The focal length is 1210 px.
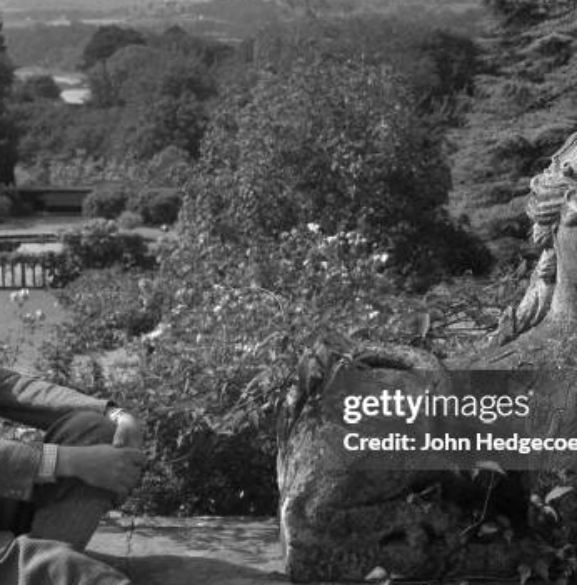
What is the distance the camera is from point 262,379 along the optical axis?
162 inches

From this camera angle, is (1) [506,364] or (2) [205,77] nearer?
(1) [506,364]

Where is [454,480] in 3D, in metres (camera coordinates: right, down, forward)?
(0.50, 0.56, 3.68)

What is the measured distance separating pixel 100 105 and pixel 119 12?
2882 cm

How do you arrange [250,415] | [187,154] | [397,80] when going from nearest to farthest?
[250,415]
[397,80]
[187,154]

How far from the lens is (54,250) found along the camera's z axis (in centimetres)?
1991

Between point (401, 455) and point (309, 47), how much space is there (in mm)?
25559

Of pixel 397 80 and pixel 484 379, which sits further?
pixel 397 80

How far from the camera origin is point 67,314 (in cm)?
1126

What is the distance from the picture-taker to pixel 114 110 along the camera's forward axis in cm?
4744

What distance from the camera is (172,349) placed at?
16.5 feet

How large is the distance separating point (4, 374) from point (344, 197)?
12.1 metres

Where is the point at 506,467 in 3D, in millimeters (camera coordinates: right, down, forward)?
(653, 525, 3689)

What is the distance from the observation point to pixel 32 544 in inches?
126

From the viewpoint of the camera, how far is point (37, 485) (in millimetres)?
3384

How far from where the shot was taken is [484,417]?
3.67 metres

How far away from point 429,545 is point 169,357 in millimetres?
1747

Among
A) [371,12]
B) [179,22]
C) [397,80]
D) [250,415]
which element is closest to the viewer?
[250,415]

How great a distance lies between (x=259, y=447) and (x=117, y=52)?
53279 mm

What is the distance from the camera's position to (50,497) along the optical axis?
3.37 m

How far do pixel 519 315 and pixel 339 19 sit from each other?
37.8 metres

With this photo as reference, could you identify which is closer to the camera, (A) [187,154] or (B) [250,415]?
(B) [250,415]

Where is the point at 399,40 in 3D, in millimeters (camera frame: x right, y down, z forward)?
(3174, -7211, 34582)
